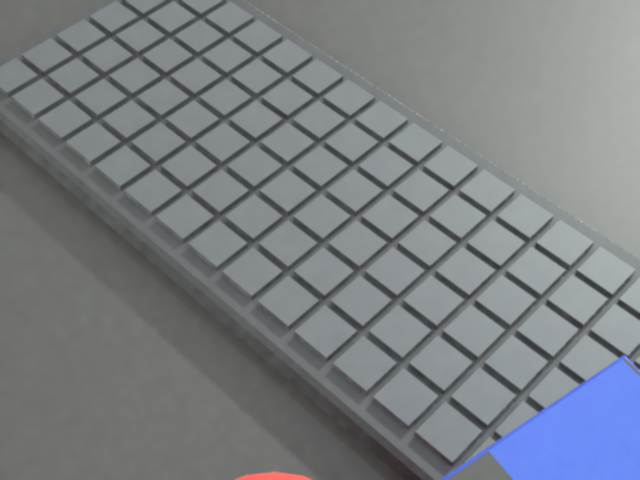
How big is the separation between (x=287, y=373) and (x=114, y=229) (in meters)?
0.099

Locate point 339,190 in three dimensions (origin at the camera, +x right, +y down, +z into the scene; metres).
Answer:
(0.008, -0.020, 0.398)

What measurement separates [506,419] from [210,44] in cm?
22.0

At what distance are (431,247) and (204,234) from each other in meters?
0.088

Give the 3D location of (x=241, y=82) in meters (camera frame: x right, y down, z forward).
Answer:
(-0.035, -0.069, 0.436)

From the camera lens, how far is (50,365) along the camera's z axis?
0.364 meters

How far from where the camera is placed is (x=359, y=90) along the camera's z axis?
434 mm

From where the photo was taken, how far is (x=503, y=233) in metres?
0.387

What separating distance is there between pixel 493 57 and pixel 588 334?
0.549 ft

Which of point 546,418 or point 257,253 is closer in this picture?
point 546,418

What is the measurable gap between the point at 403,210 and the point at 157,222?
0.097m

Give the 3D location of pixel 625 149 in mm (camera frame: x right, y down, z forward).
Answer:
(136, -40, 440)

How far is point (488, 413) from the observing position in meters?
0.338

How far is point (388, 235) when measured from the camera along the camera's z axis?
1.261 ft

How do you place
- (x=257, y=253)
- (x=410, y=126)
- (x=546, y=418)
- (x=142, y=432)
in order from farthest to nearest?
(x=410, y=126)
(x=257, y=253)
(x=142, y=432)
(x=546, y=418)

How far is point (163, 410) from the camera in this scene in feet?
1.162

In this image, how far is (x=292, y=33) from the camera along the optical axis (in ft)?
1.514

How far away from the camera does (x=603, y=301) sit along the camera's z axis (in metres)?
0.368

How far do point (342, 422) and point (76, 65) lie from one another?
0.205m

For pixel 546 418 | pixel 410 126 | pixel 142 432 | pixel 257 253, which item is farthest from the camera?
pixel 410 126

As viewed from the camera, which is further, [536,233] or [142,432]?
[536,233]

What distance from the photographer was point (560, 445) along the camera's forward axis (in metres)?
0.169

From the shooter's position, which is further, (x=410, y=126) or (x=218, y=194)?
(x=410, y=126)
